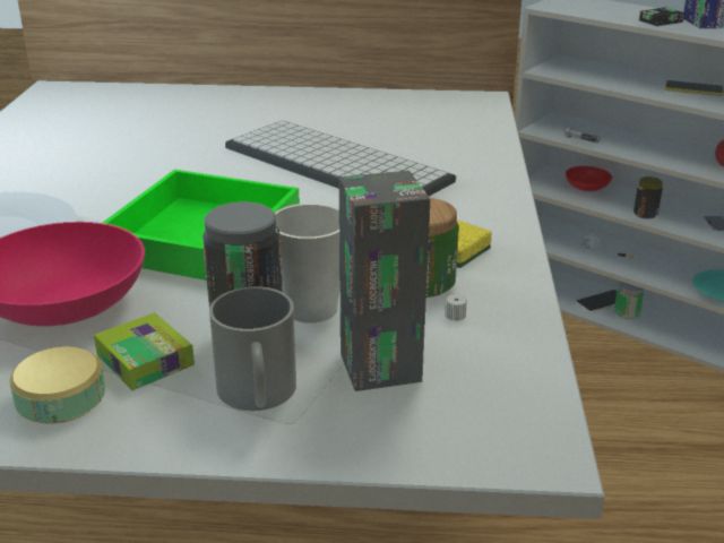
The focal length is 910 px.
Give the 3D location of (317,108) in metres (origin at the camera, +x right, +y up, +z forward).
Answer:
(-0.080, 0.293, 1.636)

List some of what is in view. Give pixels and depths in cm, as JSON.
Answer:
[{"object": "bowl", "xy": [66, 272], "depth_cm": 109.3}, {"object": "box", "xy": [144, 351], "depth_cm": 91.8}, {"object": "keyboard", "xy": [328, 156], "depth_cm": 139.2}, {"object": "mug", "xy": [253, 347], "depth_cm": 82.8}]

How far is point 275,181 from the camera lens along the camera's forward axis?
135.2 cm

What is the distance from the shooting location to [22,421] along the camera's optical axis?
86.3 centimetres

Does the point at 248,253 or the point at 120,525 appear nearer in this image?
the point at 248,253

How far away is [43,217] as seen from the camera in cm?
122.3

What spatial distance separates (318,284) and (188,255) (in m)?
0.192

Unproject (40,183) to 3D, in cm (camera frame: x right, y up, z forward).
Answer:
(-47.3, 12.9, 134.2)

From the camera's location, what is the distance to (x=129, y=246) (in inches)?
42.45

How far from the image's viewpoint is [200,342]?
0.980 meters

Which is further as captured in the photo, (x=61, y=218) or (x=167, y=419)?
(x=61, y=218)

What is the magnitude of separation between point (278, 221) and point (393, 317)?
0.675ft

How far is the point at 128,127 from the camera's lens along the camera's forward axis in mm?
1548

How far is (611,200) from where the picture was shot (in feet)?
8.479

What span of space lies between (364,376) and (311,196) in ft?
1.534

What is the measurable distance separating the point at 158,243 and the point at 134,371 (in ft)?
0.781

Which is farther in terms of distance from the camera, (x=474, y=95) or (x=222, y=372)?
(x=474, y=95)

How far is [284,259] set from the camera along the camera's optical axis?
975 mm
